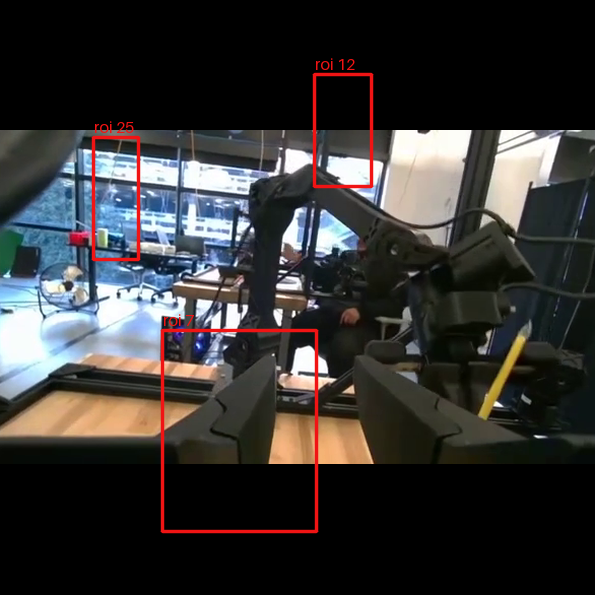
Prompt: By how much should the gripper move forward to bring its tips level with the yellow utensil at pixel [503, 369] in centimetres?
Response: 19.5

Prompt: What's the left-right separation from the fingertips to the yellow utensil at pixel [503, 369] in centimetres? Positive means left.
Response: -20.7

